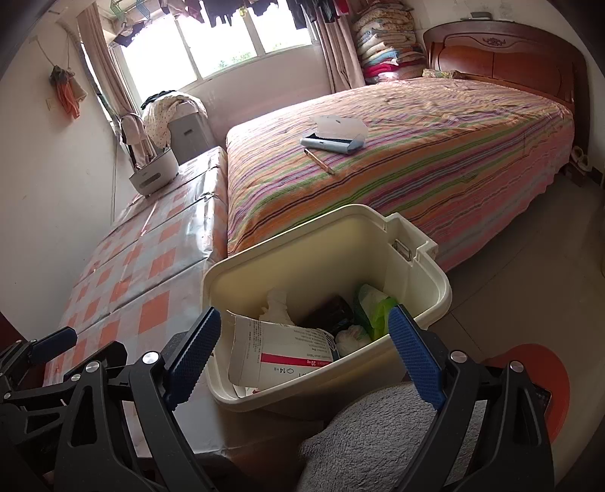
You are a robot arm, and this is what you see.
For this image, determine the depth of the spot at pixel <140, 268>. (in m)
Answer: 0.352 meters from the camera.
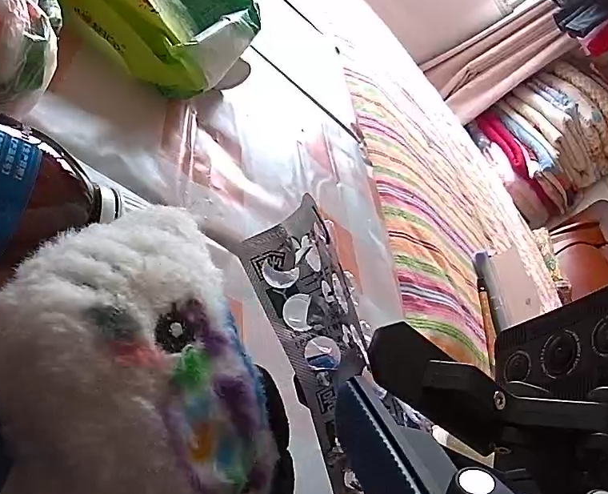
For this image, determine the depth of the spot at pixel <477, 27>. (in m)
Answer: 2.716 meters from the camera.
